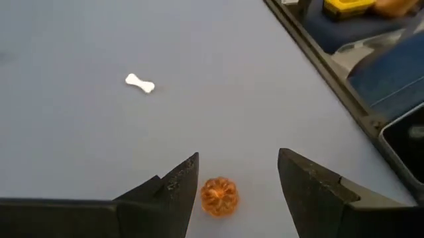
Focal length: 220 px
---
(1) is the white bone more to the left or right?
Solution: left
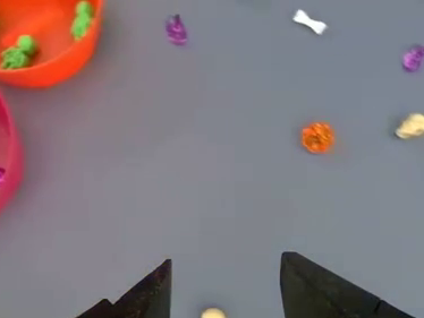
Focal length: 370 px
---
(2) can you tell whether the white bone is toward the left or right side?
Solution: right
